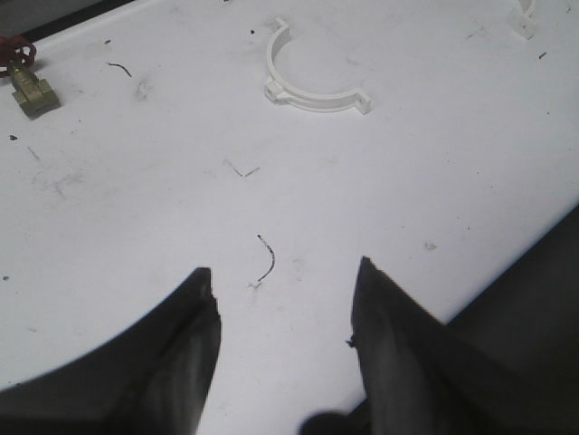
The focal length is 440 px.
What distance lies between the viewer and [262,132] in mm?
442

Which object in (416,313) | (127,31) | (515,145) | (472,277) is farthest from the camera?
(127,31)

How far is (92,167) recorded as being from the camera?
16.34 inches

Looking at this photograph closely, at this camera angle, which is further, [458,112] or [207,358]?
[458,112]

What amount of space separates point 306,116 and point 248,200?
0.114m

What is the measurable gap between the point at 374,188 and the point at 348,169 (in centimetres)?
3.0

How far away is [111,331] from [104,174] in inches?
5.75

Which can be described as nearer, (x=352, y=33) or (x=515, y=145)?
(x=515, y=145)

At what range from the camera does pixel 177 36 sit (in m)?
0.504

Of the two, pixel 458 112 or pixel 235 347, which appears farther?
pixel 458 112

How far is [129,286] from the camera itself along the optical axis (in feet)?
1.183

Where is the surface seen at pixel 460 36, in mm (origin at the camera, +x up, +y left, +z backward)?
(187, -199, -522)

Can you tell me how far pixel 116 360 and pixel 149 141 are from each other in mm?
382

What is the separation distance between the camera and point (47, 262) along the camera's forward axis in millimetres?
368

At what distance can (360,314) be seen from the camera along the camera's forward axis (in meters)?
0.116

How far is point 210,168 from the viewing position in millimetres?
420

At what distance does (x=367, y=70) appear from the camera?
49.0cm

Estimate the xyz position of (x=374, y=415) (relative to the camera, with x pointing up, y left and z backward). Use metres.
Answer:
(-0.050, -0.019, -0.103)

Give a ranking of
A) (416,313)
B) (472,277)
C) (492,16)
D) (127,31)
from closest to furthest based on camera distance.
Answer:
1. (416,313)
2. (472,277)
3. (127,31)
4. (492,16)

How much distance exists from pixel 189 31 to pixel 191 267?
28.5 cm

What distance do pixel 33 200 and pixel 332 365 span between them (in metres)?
0.293

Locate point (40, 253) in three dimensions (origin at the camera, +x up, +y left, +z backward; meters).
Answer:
(-0.046, 0.208, -0.372)

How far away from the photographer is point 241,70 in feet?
1.582
